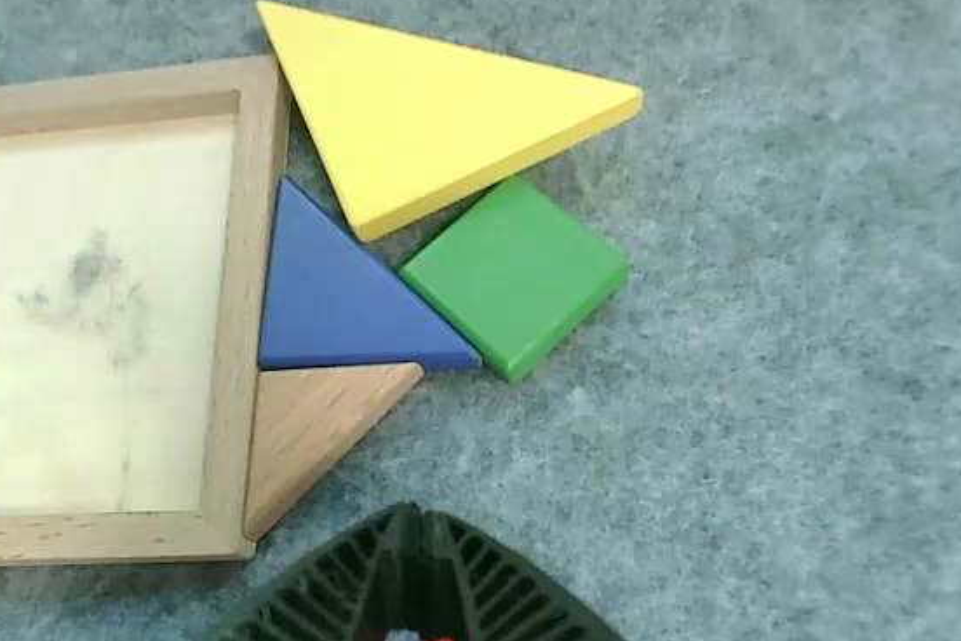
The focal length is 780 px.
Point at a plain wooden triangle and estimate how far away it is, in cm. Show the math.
Pixel: (309, 432)
Edges: (259, 376), (340, 459)
Apparent size = sqrt((340 - 259)**2 + (459 - 376)**2) = 116 px
Physical size ~ 2.5 cm
Depth = focal length * physical size / apparent size = 780 * 2.5 / 116 = 16.8 cm
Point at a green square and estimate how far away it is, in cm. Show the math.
Pixel: (516, 272)
Edges: (457, 329), (572, 216)
Apparent size = sqrt((572 - 457)**2 + (329 - 216)**2) = 161 px
Physical size ~ 3.4 cm
Depth = focal length * physical size / apparent size = 780 * 3.4 / 161 = 16.5 cm
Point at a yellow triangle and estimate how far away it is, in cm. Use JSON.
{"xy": [429, 114], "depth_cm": 17.1}
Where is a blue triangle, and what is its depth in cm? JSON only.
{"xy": [328, 291], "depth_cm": 16.8}
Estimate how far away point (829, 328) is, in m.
0.160
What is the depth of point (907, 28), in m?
0.182
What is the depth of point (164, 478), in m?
0.166
